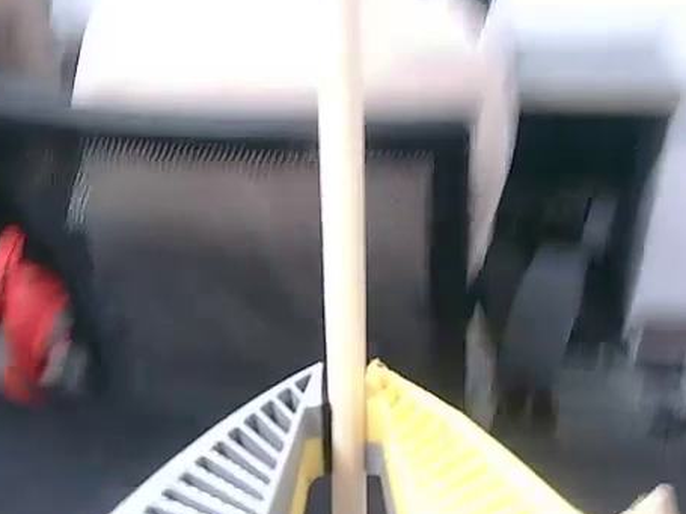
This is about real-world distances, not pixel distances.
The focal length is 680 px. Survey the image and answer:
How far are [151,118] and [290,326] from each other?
20.2 cm

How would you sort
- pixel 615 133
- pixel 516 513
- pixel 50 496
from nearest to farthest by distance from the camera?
pixel 516 513 < pixel 50 496 < pixel 615 133

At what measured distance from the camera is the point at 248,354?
1.991ft

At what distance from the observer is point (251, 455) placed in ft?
0.328

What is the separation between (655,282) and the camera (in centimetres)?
160.4

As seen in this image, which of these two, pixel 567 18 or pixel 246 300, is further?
pixel 567 18

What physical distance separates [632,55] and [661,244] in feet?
1.434

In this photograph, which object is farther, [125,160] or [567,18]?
[567,18]

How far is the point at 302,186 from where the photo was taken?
1.682 ft

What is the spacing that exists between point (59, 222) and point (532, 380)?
464mm

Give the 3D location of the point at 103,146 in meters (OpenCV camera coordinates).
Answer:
(-0.185, -0.085, 0.540)

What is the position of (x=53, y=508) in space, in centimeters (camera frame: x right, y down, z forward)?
(-18.3, 15.9, 44.4)

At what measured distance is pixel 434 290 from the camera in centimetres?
53.6

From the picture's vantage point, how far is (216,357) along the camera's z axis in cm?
61.5

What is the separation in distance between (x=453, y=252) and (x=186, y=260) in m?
0.220

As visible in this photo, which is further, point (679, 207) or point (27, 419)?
point (679, 207)

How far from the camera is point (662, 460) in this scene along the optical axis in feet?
1.519

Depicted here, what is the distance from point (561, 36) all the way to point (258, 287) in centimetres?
121.4

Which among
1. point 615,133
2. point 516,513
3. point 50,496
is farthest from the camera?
point 615,133

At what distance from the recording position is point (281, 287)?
1.855 ft

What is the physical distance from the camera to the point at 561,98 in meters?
1.385

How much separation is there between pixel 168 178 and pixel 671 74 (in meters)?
1.241

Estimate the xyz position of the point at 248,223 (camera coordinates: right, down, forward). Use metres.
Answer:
(-0.074, -0.026, 0.539)
